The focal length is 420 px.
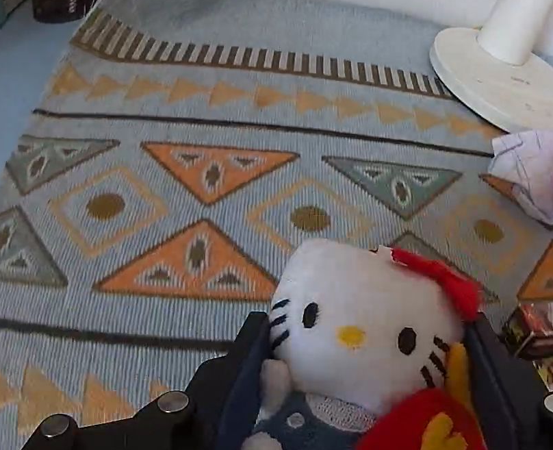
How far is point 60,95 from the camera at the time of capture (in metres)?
0.235

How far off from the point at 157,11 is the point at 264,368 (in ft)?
0.892

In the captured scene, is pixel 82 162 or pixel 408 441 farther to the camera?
pixel 82 162

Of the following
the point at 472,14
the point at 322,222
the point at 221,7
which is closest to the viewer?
the point at 322,222

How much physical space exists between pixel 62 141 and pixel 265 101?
0.414 ft

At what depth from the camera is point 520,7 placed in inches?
10.78

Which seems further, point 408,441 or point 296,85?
point 296,85

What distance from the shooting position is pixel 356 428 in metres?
0.088

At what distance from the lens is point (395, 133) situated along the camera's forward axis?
0.252 m

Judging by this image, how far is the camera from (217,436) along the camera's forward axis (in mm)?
72

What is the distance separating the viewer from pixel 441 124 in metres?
0.266

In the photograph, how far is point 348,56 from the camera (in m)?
0.302

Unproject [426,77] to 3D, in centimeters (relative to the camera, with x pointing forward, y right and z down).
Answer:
(30.0, 11.4, -11.7)

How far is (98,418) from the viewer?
13.6 cm

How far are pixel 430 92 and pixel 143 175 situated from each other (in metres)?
0.212

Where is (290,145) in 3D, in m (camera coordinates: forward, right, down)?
(0.234, 0.007, -0.044)

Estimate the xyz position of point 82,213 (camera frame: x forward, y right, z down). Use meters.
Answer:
(0.190, -0.095, -0.005)

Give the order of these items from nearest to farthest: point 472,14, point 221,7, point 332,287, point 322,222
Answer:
point 332,287 → point 322,222 → point 221,7 → point 472,14

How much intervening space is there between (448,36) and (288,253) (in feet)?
0.859

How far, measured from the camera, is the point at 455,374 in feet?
0.315

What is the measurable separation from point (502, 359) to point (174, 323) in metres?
0.123

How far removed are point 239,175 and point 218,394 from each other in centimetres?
14.7

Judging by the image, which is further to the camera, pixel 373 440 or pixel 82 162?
pixel 82 162
